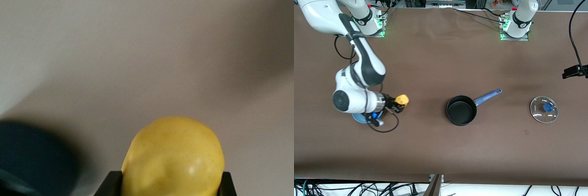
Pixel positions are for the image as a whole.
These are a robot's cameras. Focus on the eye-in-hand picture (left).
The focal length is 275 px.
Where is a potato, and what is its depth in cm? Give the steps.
Pixel: (170, 182)
Opposite edges: (122, 182), (217, 191)
Apparent size = √((217 - 122)² + (191 - 182)²) = 95 px
True size ≈ 4.9 cm
Distance = focal length × true size / apparent size = 275 × 4.9 / 95 = 14.2 cm
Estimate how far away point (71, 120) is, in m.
0.361
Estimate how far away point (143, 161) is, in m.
0.138
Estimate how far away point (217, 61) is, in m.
0.295
